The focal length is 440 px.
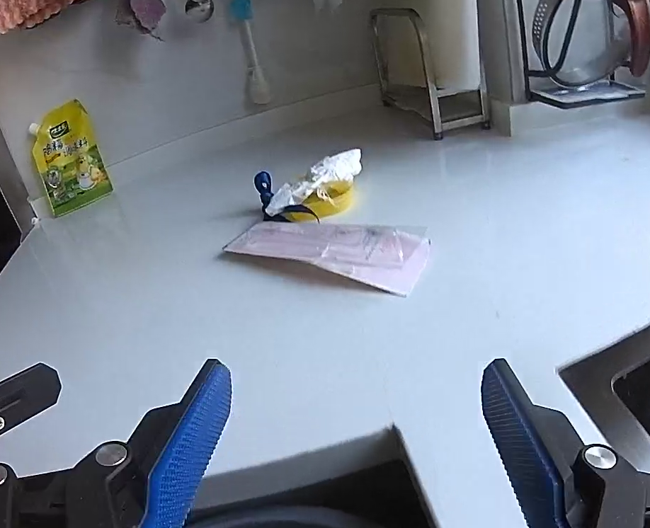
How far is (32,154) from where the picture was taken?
2.070 ft

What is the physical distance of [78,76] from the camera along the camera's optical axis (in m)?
0.589

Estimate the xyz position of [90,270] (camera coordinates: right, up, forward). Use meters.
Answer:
(-0.273, -0.007, 0.454)

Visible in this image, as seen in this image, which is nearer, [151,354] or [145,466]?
[145,466]

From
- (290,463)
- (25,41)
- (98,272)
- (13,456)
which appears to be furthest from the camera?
(25,41)

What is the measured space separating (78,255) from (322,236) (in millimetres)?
347

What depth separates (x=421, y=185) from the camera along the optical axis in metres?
0.429

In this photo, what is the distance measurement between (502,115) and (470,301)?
1.071ft

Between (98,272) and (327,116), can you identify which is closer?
(98,272)

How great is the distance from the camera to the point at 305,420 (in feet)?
0.760

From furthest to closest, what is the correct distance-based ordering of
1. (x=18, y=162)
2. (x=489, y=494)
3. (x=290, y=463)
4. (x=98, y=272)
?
(x=18, y=162)
(x=98, y=272)
(x=290, y=463)
(x=489, y=494)

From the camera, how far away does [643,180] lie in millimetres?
347

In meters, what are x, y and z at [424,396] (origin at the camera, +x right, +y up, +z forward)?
(0.054, -0.073, 0.227)

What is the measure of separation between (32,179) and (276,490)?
715mm

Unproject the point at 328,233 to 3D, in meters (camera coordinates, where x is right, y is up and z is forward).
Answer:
(0.003, 0.025, 0.357)

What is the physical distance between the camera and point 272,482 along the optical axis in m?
0.227

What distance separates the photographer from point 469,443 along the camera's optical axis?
19.5 centimetres

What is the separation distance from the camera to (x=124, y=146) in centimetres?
66.5

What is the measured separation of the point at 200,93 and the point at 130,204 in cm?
21.5

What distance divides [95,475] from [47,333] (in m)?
0.381

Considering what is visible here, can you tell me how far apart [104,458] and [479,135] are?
0.536m

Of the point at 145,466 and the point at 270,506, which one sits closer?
the point at 145,466

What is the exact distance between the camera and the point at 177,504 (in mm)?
77
